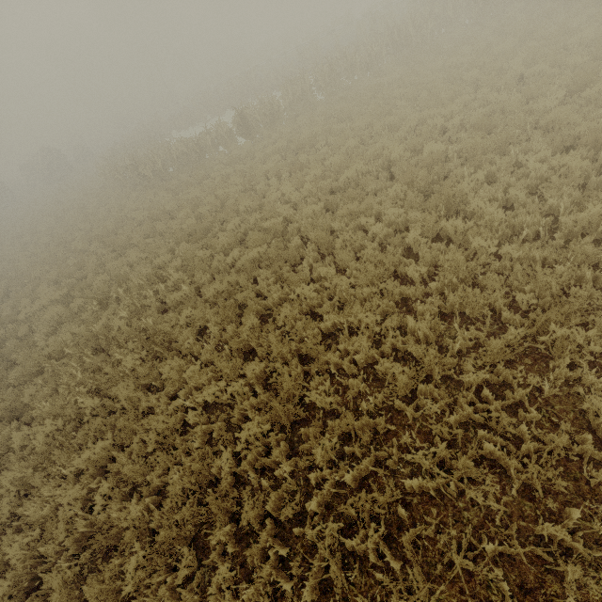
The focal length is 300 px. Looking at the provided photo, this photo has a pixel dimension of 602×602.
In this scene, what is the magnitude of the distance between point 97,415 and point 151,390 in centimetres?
153

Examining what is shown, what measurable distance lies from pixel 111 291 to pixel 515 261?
12034 millimetres

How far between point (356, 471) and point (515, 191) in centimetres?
669

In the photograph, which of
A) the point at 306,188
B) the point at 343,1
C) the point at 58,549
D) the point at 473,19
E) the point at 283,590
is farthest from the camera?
the point at 343,1

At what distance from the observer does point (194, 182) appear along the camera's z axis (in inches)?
635

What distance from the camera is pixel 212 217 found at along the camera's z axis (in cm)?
1143

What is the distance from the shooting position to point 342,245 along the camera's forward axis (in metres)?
7.62

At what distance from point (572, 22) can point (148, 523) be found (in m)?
20.4

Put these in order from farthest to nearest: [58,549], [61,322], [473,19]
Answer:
1. [473,19]
2. [61,322]
3. [58,549]

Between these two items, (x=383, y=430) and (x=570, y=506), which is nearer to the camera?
(x=570, y=506)

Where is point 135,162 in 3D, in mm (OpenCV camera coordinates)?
(-10395, -8736, 18953)

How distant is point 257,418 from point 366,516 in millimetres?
2078

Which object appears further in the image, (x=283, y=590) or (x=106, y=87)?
(x=106, y=87)

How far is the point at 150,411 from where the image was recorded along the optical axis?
6.56 meters

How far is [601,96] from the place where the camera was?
25.5 ft

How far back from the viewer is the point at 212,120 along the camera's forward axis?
3173 cm

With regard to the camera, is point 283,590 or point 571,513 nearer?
point 571,513

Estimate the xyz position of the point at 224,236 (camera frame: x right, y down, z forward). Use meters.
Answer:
(-2.45, -2.06, 9.63)

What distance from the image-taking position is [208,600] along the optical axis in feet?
13.3
